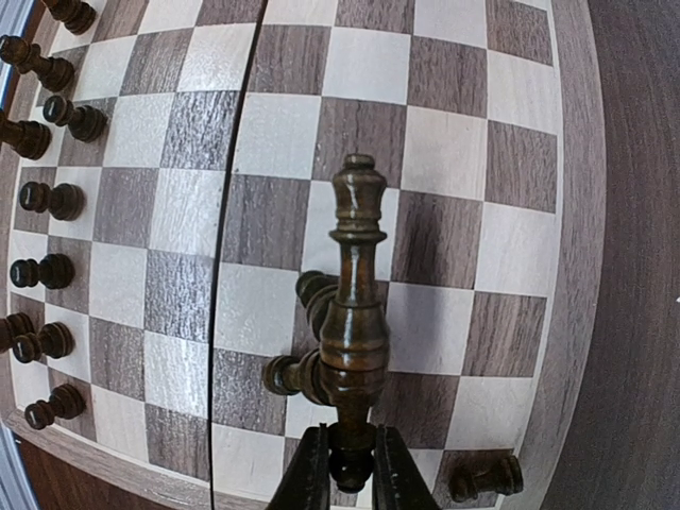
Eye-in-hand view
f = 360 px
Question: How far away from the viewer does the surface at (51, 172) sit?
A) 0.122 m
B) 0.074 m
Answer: A) 0.122 m

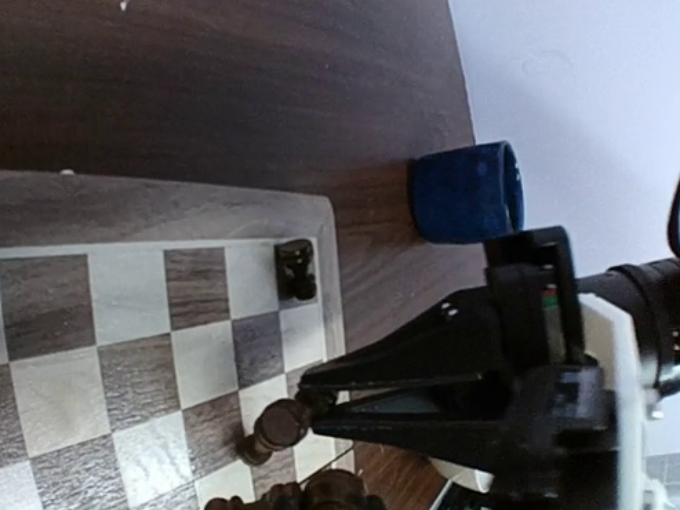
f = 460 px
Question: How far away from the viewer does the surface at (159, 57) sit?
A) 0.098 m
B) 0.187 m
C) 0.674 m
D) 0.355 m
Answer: B) 0.187 m

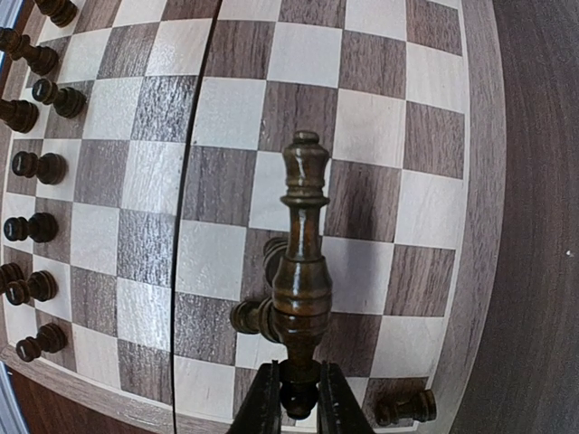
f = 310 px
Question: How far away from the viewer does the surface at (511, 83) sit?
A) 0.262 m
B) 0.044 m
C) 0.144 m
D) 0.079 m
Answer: C) 0.144 m

